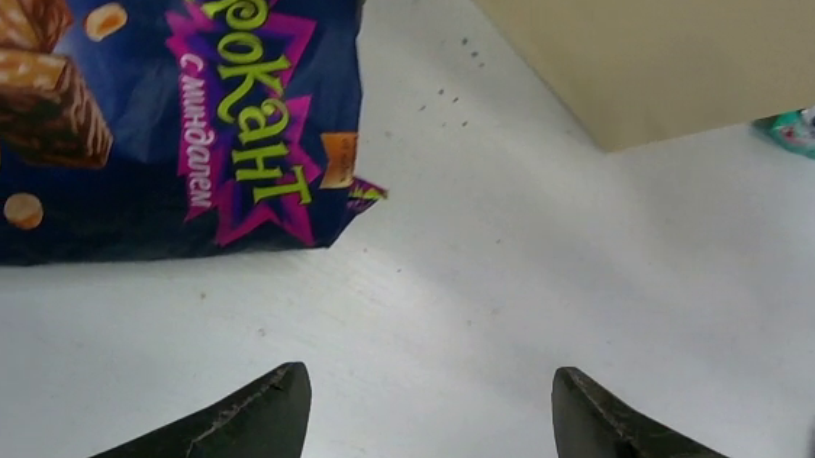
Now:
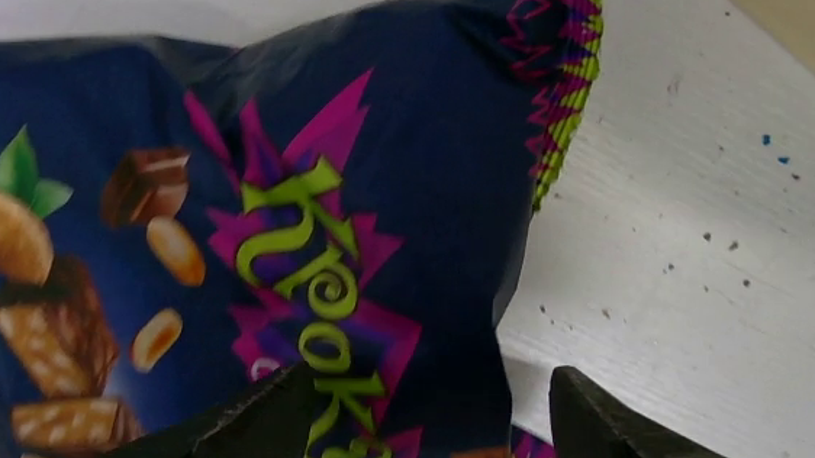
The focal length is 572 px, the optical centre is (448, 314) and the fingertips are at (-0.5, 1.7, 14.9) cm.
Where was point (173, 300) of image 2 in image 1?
out of view
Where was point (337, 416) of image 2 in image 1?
[251, 87]
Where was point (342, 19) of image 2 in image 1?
out of view
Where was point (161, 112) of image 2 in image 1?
out of view
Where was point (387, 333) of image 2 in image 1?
[290, 29]
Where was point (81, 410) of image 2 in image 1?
[29, 61]
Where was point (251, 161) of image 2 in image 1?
out of view
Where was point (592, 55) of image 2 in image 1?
out of view
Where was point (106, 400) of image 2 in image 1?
[55, 57]
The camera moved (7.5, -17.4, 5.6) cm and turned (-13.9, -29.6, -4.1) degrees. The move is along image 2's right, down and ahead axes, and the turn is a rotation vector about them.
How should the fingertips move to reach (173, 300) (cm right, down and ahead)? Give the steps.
Match in image 1: out of view, so can't triangulate
Depth by eye ≈ 15.3 cm
Right of the camera = (x − centre x) × depth / focal length = (173 − 448) × 15.3 / 572 = -7.4 cm
Down from the camera = (y − centre y) × depth / focal length = (300 − 314) × 15.3 / 572 = -0.4 cm
Offset = (right, down, depth) − fingertips = (-7.4, -0.4, 15.3) − (-0.5, 1.7, 14.9) = (-6.9, -2.1, 0.4) cm
Between the fingers? no
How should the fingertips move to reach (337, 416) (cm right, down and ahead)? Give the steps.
Match in image 1: (251, 87)
Lens distortion: small
With the camera's turn undone = (251, 87) rotated by (13.9, 29.6, 4.1) degrees = (574, -89)
Disparity in y = -89 − 416 = -505 px
Pixels from centre = -89 − 314 = -403 px
Depth = (focal length × move down − pixels from centre × move ahead) / disparity = (572 × (-17.4) − (-403) × 5.6) / (-505) = (-9952.8 − (-2256.8)) / (-505) = -7696 / (-505) = 15.2 cm
Right of the camera = (x − centre x) × depth / focal length = (337 − 448) × 15.2 / 572 = -2.9 cm
Down from the camera = (y − centre y) × depth / focal length = (416 − 314) × 15.2 / 572 = 2.7 cm
Offset = (right, down, depth) − fingertips = (-2.9, 2.7, 15.2) − (-0.5, 1.7, 14.9) = (-2.4, 1.0, 0.3) cm
Between the fingers? maybe
